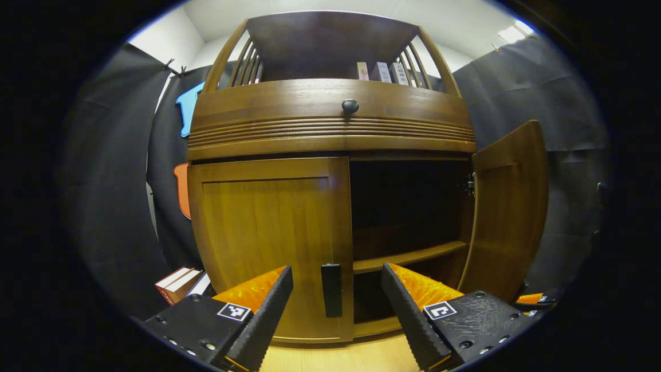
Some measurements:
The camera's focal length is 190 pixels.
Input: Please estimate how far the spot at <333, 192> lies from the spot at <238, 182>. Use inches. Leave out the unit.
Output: 5.6
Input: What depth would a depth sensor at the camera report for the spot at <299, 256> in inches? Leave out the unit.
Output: 10.5
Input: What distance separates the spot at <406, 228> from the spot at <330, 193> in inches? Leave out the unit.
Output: 11.5
